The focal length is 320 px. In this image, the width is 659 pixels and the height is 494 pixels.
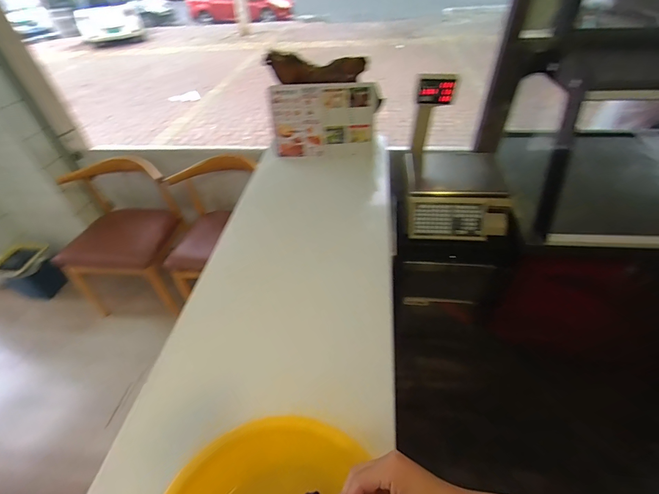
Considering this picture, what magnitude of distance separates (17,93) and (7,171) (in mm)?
557

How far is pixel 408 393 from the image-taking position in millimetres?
1567

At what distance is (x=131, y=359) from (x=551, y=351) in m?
2.186

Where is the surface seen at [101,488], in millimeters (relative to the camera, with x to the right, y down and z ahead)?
(-411, 434, 581)

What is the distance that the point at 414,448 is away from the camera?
1501 millimetres

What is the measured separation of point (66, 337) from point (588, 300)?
2.850 m

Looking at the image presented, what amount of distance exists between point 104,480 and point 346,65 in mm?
1436

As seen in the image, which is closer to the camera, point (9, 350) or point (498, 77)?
point (498, 77)

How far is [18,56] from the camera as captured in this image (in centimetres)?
154.5

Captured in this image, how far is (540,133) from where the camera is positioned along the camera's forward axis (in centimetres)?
141.7

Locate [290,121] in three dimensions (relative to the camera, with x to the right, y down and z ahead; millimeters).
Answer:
(-163, -527, 1350)

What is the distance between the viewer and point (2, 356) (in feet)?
6.464

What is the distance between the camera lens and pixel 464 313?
1.539 meters

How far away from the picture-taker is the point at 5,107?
1.486 m

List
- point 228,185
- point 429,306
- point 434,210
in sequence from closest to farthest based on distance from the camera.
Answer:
1. point 434,210
2. point 429,306
3. point 228,185

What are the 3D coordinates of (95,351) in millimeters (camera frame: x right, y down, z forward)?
(-1413, 627, 1942)

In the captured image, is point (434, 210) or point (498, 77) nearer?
point (434, 210)

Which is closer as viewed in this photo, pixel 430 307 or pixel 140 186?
pixel 430 307

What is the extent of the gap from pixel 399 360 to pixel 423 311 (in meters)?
0.269

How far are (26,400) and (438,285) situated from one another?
2.510 meters

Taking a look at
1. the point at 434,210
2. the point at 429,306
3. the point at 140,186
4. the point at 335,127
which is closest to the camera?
the point at 434,210

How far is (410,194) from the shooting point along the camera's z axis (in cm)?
122.2

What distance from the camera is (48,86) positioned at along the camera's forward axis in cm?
166.4
